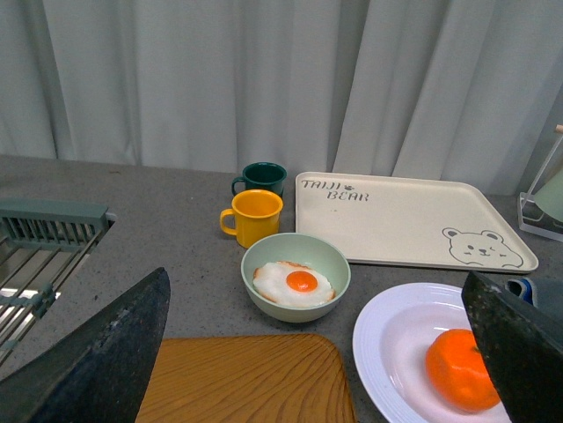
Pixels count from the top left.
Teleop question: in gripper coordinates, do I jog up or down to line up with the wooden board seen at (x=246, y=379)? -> Down.
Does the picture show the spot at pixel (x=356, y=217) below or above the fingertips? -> Above.
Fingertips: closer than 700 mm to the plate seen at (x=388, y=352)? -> Yes.
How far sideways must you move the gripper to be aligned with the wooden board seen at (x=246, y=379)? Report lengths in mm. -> Left 45 mm.
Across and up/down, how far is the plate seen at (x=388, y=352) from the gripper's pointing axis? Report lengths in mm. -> Right 108 mm, down 254 mm.
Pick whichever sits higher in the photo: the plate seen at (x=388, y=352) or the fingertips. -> The fingertips.
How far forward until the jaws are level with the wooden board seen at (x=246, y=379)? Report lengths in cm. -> Roughly 14.6 cm.
